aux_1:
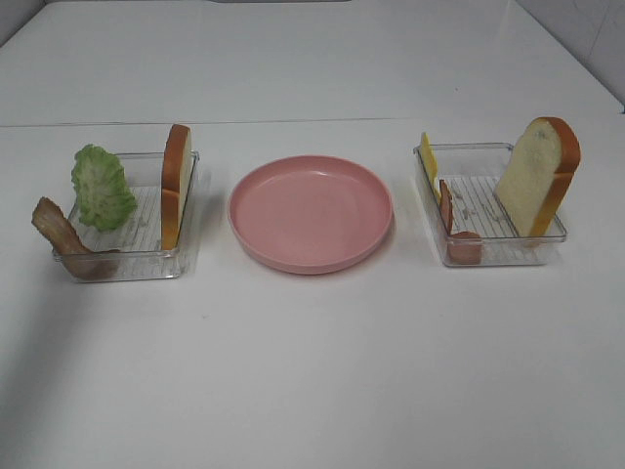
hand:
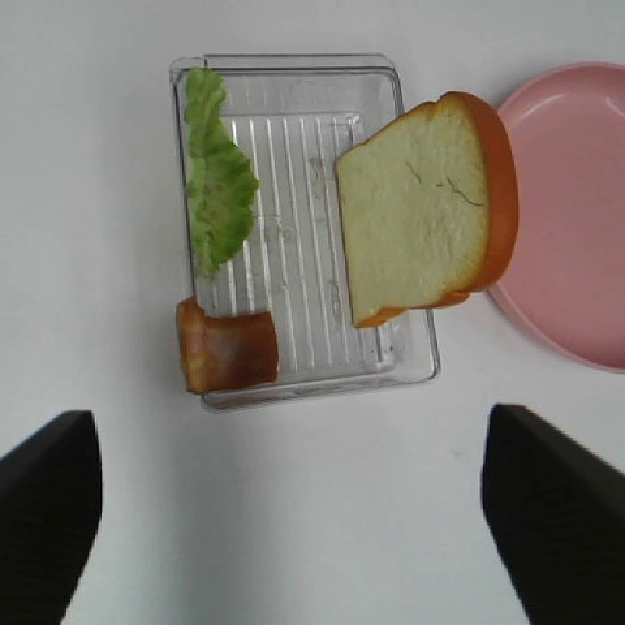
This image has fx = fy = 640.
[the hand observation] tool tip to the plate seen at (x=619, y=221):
40.2 centimeters.
